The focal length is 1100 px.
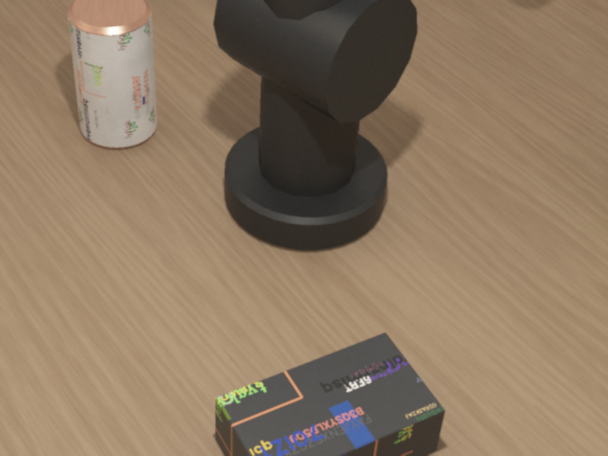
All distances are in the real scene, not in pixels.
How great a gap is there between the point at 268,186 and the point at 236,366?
16.0cm

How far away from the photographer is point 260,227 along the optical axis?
0.864 meters

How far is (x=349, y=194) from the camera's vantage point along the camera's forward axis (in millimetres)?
869

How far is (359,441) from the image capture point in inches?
26.93

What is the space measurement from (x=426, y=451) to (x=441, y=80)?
434 millimetres

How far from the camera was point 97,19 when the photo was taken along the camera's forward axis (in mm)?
875

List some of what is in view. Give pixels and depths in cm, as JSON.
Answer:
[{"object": "can", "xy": [114, 71], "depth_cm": 89.1}, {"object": "box", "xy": [334, 408], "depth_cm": 70.2}]

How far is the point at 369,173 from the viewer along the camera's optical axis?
0.890 meters

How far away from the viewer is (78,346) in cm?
78.9

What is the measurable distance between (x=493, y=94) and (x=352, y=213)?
0.843 ft

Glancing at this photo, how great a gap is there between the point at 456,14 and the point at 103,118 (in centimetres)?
41.0

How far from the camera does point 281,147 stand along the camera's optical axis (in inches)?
33.04

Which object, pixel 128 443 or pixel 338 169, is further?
pixel 338 169

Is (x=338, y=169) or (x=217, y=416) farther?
(x=338, y=169)

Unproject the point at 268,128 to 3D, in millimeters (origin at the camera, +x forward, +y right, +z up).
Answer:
(841, -27, 76)

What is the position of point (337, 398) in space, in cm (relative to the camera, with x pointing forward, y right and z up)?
(70.8, 2.2, -10.9)

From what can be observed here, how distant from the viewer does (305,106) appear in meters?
0.805

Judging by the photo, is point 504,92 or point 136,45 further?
point 504,92
